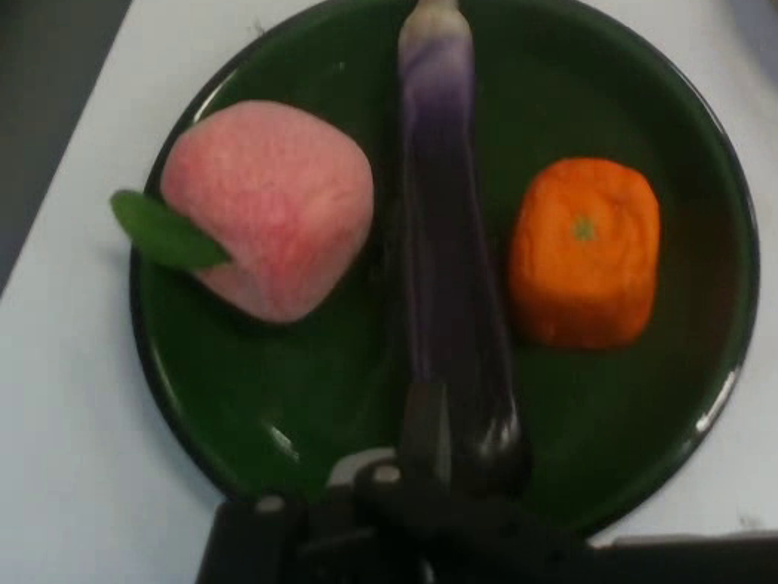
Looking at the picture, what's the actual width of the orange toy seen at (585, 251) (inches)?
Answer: 2.0
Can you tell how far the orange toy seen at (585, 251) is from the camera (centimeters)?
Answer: 30.3
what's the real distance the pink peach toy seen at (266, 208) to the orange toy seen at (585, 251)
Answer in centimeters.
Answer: 10.7
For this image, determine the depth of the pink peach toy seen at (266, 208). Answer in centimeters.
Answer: 29.3
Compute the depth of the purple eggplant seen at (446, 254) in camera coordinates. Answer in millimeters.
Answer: 320
